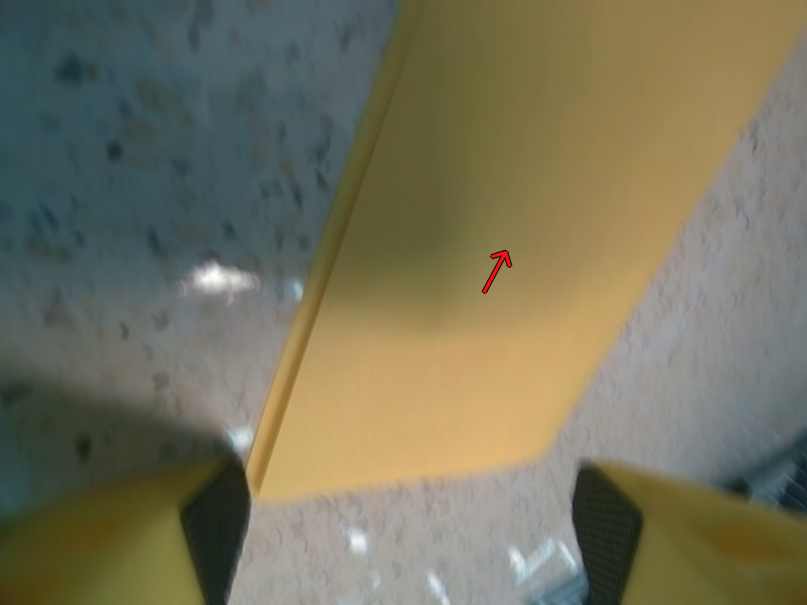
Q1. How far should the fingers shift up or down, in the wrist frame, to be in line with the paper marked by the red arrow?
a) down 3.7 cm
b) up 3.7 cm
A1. b

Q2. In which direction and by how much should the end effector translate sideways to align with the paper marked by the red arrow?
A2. right 1.9 cm

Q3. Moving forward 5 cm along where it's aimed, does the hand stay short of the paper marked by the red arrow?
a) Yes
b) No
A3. b

